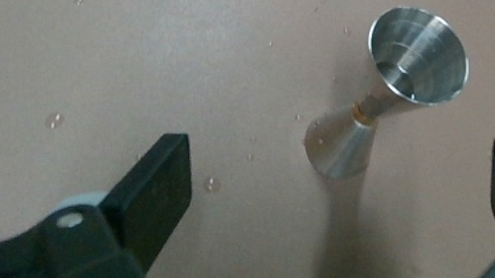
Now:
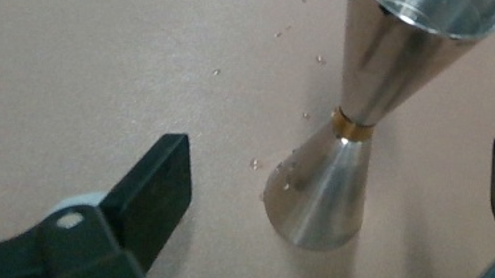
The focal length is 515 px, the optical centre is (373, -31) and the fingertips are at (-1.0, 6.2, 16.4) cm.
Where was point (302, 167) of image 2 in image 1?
[329, 132]
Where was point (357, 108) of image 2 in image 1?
[368, 108]
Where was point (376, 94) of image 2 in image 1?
[379, 108]
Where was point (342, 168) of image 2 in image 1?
[356, 138]
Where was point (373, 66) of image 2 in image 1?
[377, 96]
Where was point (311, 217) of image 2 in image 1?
[334, 163]
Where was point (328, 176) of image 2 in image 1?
[346, 142]
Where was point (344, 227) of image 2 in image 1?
[358, 165]
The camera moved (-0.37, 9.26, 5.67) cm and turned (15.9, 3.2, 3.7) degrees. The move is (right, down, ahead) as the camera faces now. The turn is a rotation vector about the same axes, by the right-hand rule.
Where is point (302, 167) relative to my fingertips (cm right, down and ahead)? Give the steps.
Match in image 1: (329, 132)
Lens distortion: small
Without the rotation = (329, 132) rotated by (-15.9, -3.2, -3.7) degrees = (309, 315)
Shift in y = 315 - 167 = 148 px
Pixels from centre = 315 - (-31) = 346 px
Depth = (focal length * move down - pixels from centre * move ahead) / shift = (515 * 9.26 - 346 * 5.67) / 148 = (4768.9 - 1961.82) / 148 = 2807.08 / 148 = 19.0 cm
Right of the camera = (x - centre x) * depth / focal length = (302 - 373) * 19.0 / 515 = -2.6 cm
Down from the camera = (y - centre y) * depth / focal length = (167 - (-31)) * 19.0 / 515 = 7.3 cm
From the fingertips = (right, down, depth) - fingertips = (-2.6, 7.3, 19.0) - (-1.0, 6.2, 16.4) = (-1.6, 1.1, 2.6) cm
Would the fingertips close on that exact spot? no
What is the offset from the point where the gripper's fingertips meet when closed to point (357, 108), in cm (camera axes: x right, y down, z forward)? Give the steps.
Match in image 1: (368, 108)
Lens distortion: small
Without the rotation = (368, 108) rotated by (-15.9, -3.2, -3.7) degrees = (352, 280)
Shift in y = 280 - 108 = 172 px
Pixels from centre = 280 - (-31) = 311 px
Depth = (focal length * move down - pixels from centre * move ahead) / shift = (515 * 9.26 - 311 * 5.67) / 172 = (4768.9 - 1763.37) / 172 = 3005.53 / 172 = 17.5 cm
Right of the camera = (x - centre x) * depth / focal length = (357 - 373) * 17.5 / 515 = -0.5 cm
Down from the camera = (y - centre y) * depth / focal length = (108 - (-31)) * 17.5 / 515 = 4.7 cm
From the fingertips = (right, down, depth) - fingertips = (-0.5, 4.7, 17.5) - (-1.0, 6.2, 16.4) = (0.5, -1.5, 1.1) cm
Would the fingertips close on that exact spot? maybe
